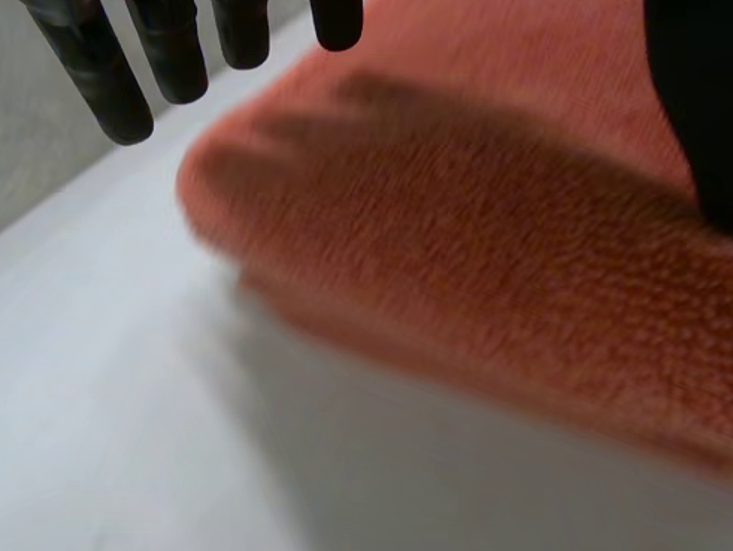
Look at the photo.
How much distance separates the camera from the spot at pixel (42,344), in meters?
roughly 0.296 meters

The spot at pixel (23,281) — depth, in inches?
roughly 15.6 inches

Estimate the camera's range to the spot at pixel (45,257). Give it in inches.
roughly 16.5 inches

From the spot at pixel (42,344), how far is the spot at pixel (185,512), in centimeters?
roughly 17.7 centimeters

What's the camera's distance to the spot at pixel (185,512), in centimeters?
roughly 16.4 centimeters

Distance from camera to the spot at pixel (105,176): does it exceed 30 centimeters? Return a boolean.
true

